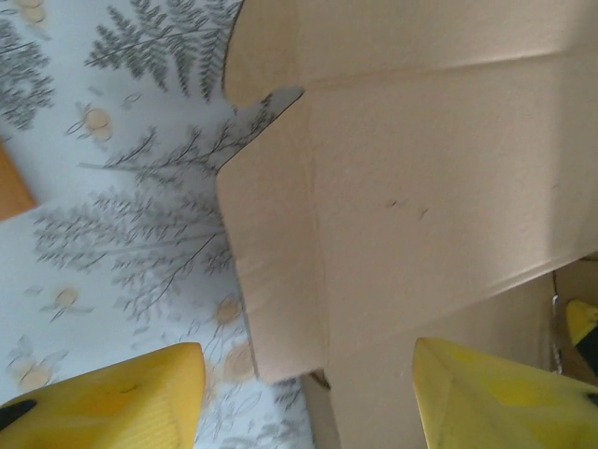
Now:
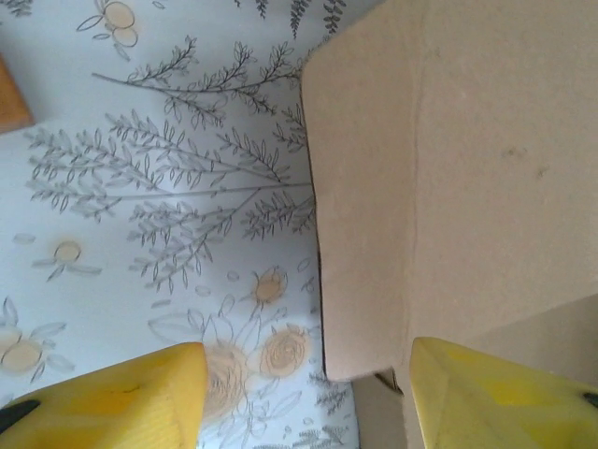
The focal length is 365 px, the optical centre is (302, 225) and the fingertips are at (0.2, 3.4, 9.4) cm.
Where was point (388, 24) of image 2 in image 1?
[278, 136]
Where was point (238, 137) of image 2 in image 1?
[194, 197]
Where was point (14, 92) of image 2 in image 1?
[20, 185]
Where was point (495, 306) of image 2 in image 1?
[400, 315]
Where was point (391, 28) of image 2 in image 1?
[284, 138]
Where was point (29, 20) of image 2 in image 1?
[30, 132]
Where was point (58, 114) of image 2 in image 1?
[54, 197]
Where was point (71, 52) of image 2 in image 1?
[62, 151]
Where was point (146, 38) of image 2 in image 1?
[118, 133]
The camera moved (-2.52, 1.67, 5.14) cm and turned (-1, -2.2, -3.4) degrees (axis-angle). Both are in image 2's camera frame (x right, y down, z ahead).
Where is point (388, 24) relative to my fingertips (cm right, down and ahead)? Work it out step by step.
Match in image 1: (278, 136)
Lens distortion: small
Without the rotation = (278, 136) rotated by (1, 2.2, 3.4) degrees = (297, 129)
Parallax in y = 129 − 24 = 105 px
Pixels from centre = 129 − 225 = -96 px
Depth = (focal length × move down − pixels from centre × move ahead) ÷ parallax = (365 × 1.67 − (-96) × 5.14) ÷ 105 = (609.55 − (-493.44)) ÷ 105 = 1102.99 ÷ 105 = 10.5 cm
Right of the camera = (x − centre x) × depth ÷ focal length = (388 − 302) × 10.5 ÷ 365 = 2.5 cm
Down from the camera = (y − centre y) × depth ÷ focal length = (24 − 225) × 10.5 ÷ 365 = -5.8 cm
From the fingertips = (right, down, depth) − fingertips = (2.5, -5.8, 10.5) − (0.2, 3.4, 9.4) = (2.3, -9.2, 1.1) cm
If I closed now, would that point be between the fingertips? no
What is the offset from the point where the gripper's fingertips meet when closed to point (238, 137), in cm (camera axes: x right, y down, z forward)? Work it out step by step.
Match in image 1: (194, 197)
Lens distortion: small
Without the rotation = (194, 197) rotated by (1, 2.2, 3.4) degrees = (211, 185)
Parallax in y = 185 − 137 = 48 px
Pixels from centre = 185 − 225 = -40 px
Depth = (focal length × move down − pixels from centre × move ahead) ÷ parallax = (365 × 1.67 − (-40) × 5.14) ÷ 48 = (609.55 − (-205.6)) ÷ 48 = 815.15 ÷ 48 = 17.0 cm
Right of the camera = (x − centre x) × depth ÷ focal length = (238 − 302) × 17.0 ÷ 365 = -3.0 cm
Down from the camera = (y − centre y) × depth ÷ focal length = (137 − 225) × 17.0 ÷ 365 = -4.1 cm
From the fingertips = (right, down, depth) − fingertips = (-3.0, -4.1, 17.0) − (0.2, 3.4, 9.4) = (-3.2, -7.5, 7.6) cm
If I closed now, would that point be between the fingertips? no
